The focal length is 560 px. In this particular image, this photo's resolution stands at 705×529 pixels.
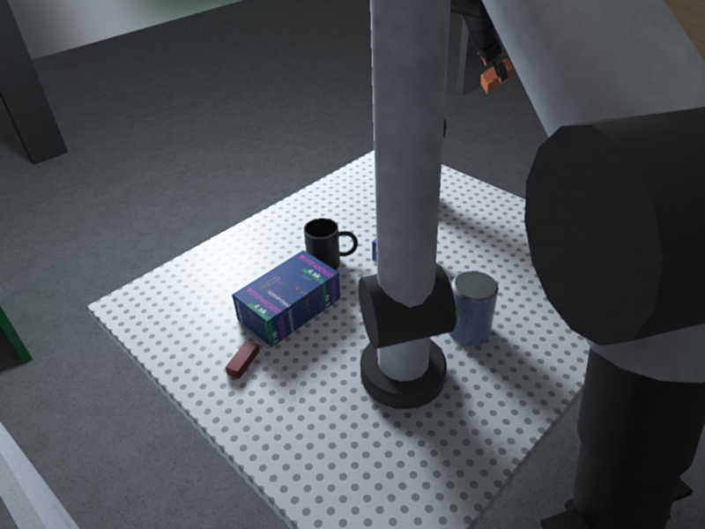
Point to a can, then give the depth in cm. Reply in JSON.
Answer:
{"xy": [474, 307], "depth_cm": 88.8}

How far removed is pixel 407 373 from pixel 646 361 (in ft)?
1.920

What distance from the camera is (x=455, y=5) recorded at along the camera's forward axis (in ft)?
3.725

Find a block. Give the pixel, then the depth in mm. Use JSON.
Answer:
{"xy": [242, 359], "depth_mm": 920}

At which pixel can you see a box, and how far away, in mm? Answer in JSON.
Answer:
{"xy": [492, 77], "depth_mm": 1322}

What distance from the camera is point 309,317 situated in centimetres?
100.4

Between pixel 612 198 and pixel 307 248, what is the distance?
87.1 cm

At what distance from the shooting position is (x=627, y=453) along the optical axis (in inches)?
12.24

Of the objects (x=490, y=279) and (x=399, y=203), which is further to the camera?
(x=490, y=279)

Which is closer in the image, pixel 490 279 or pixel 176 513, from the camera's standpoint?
pixel 490 279

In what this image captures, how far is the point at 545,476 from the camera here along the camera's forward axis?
1654mm

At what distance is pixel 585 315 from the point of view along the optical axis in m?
0.271

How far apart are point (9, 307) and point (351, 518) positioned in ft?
6.873

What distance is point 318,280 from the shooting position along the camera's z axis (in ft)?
3.257

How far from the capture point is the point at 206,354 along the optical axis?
95.4 cm

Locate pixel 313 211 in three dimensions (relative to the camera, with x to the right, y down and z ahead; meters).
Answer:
(-0.089, -0.121, 1.272)

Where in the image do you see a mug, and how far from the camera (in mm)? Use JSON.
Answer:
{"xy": [328, 244], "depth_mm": 1062}

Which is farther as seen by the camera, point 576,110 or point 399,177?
point 399,177

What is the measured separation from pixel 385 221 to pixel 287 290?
340mm

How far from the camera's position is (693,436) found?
30.3 cm

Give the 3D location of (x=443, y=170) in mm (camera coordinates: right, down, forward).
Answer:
(225, -232, 1388)
